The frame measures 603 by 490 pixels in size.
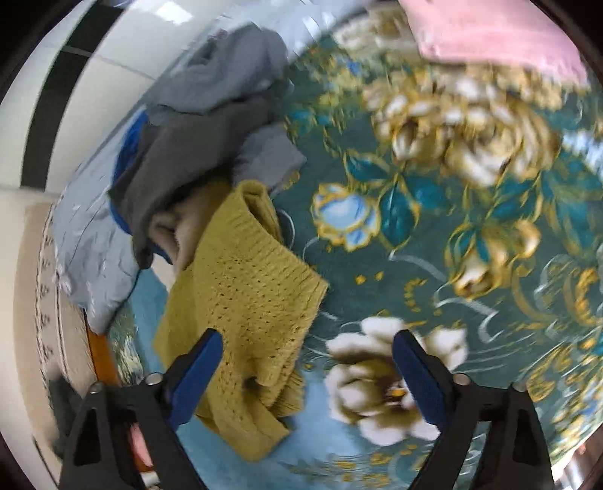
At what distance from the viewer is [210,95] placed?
23.8cm

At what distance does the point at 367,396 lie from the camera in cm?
20.7

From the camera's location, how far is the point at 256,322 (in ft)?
0.723

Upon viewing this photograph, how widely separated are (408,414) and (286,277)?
0.188 m

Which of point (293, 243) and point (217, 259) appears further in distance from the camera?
point (293, 243)

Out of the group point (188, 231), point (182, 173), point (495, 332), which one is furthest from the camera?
point (188, 231)

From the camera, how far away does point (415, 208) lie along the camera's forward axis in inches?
7.63

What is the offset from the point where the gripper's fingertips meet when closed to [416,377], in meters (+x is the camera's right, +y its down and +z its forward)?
(0.045, 0.010, -0.049)

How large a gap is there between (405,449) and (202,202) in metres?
0.412

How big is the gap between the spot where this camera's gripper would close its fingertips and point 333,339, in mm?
113

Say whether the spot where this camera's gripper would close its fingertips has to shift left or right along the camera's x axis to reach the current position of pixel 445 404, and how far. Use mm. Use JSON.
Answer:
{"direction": "right", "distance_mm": 46}

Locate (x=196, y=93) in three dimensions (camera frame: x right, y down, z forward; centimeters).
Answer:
(-15.8, -25.1, 24.1)

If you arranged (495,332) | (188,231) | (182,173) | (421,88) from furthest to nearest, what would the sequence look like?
1. (188,231)
2. (182,173)
3. (421,88)
4. (495,332)

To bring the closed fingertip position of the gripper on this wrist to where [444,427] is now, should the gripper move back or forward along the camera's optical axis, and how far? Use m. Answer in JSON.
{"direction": "back", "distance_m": 0.077}

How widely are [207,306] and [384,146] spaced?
25.1cm

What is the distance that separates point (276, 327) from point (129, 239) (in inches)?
21.27

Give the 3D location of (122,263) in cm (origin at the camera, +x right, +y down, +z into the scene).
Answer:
(-53.0, -0.5, 52.1)

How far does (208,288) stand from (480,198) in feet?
0.919

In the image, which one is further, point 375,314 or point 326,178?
point 326,178

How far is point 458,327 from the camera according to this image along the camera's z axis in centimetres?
16.7

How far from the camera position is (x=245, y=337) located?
222 millimetres

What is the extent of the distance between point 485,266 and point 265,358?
227 millimetres

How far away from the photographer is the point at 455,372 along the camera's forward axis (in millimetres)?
163

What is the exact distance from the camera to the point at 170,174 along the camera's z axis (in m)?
0.241

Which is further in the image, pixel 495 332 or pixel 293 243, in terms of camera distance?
pixel 293 243

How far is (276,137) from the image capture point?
0.265m

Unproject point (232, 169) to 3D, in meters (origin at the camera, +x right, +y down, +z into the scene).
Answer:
(-0.099, -0.132, 0.288)
